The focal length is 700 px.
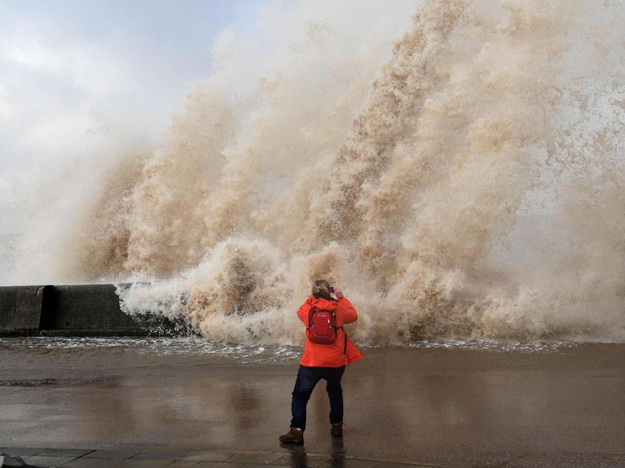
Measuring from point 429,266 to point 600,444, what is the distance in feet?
22.7

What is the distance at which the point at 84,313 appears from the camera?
11.5 metres

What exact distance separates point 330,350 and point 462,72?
30.3 ft

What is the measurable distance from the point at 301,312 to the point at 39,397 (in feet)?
10.7

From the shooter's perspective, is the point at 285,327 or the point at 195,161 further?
the point at 195,161

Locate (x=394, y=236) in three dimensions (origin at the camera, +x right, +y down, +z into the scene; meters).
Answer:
(1.53, 0.04, 12.90)

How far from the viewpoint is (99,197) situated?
64.6 feet

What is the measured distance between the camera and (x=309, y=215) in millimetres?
14539

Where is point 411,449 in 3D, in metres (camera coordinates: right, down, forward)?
(0.68, 1.49, 4.81)

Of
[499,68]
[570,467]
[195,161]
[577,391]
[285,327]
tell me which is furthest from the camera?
[195,161]

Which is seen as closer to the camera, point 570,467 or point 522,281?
point 570,467

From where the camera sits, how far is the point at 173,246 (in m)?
17.7

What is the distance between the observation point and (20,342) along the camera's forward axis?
11.0m

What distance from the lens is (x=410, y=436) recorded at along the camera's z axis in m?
5.14

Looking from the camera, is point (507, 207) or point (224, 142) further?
point (224, 142)

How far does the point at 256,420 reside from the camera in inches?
229

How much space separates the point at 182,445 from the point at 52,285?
24.4 feet

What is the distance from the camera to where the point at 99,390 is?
7274mm

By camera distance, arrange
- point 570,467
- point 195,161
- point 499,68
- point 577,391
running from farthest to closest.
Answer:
point 195,161
point 499,68
point 577,391
point 570,467

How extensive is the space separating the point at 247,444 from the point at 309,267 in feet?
21.1

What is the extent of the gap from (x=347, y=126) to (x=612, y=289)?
693cm

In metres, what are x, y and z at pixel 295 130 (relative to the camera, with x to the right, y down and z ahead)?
(-0.40, -2.45, 16.39)

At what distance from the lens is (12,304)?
1180 centimetres
